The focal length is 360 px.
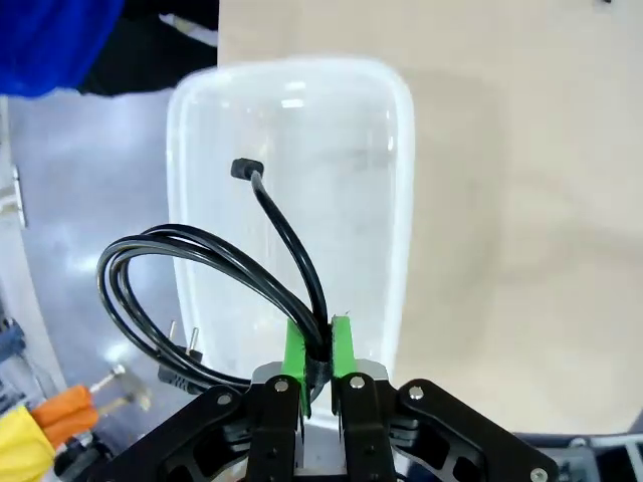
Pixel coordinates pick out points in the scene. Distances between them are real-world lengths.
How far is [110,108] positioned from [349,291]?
5.902 feet

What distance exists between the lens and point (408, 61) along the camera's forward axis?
1.045 ft

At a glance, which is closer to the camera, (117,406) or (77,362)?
(117,406)

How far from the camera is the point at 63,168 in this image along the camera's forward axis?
1.84 m

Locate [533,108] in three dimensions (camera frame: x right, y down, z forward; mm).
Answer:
(205, -134, 291)

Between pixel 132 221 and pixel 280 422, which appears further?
pixel 132 221

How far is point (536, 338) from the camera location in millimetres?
353

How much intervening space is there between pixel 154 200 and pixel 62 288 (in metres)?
1.36

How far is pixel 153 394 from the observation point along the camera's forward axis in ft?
7.05

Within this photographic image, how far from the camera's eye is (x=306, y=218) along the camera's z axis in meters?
0.39

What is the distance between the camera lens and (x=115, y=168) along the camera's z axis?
166.1 cm

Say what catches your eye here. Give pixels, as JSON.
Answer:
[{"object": "clear bin", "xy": [292, 100]}]

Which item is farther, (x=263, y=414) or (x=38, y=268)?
(x=38, y=268)

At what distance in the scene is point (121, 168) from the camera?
1648mm

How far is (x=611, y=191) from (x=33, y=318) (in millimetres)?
3823

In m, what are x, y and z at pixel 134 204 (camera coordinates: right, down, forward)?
(-0.949, -0.223, 1.678)

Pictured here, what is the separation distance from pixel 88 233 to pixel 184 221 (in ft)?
6.60

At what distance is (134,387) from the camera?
2.22 meters
